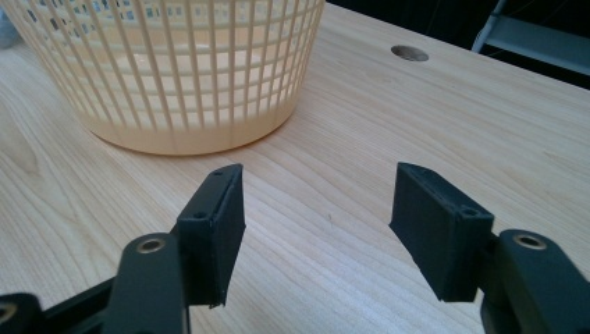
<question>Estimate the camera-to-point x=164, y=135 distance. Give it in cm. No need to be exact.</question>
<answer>Roughly 20 cm.</answer>
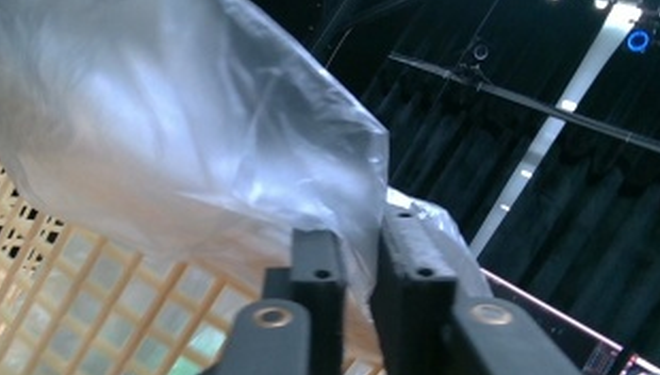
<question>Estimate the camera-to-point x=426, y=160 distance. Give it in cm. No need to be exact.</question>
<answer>Roughly 249 cm.</answer>
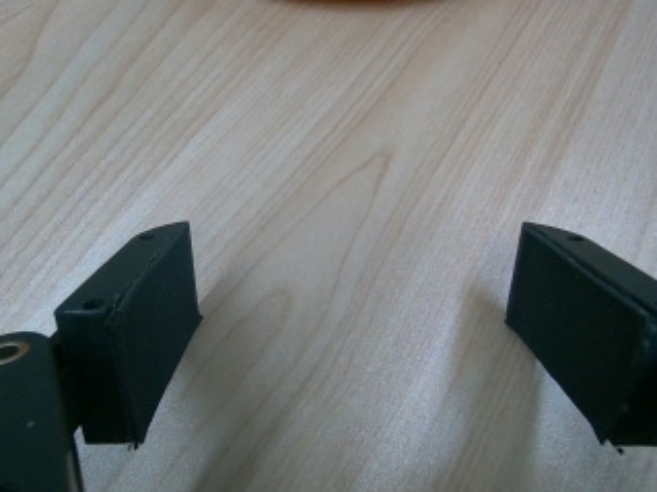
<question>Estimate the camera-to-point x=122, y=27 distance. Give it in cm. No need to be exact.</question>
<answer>Roughly 16 cm.</answer>
